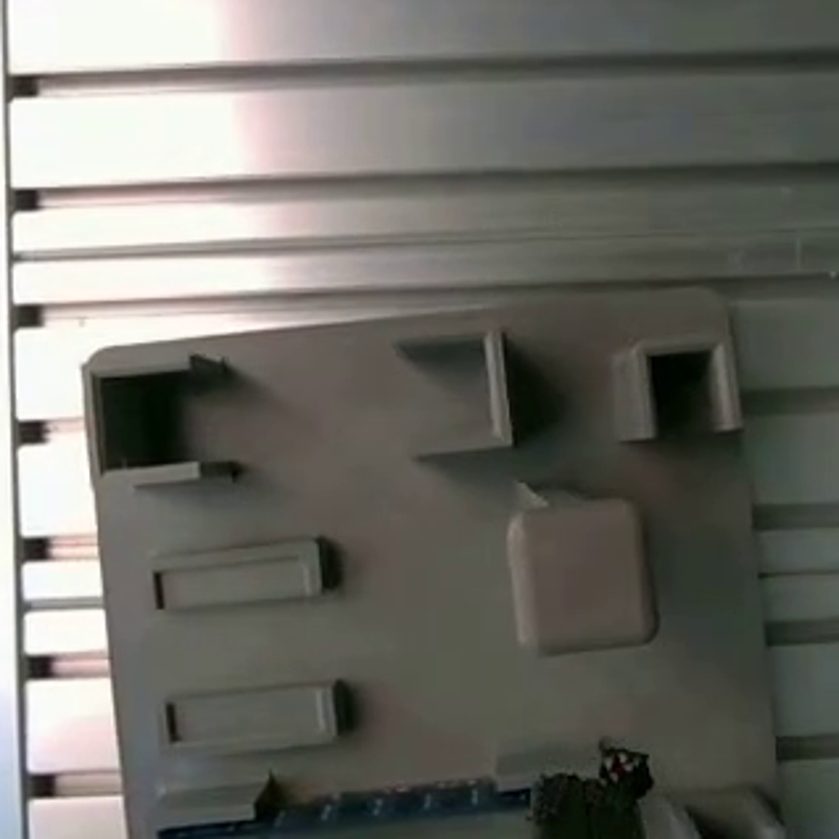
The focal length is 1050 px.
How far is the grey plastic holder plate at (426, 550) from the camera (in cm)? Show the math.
Real size ≈ 21.4 cm
Opposite edges: (112, 656), (754, 586)
Size in the image = √((754 − 112)² + (656 − 586)²) = 646 px
Distance = focal length × real size / size in the image = 1050 × 21.4 / 646 = 34.8 cm
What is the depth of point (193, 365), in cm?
31.5
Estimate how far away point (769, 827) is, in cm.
31.5
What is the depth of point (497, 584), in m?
0.347
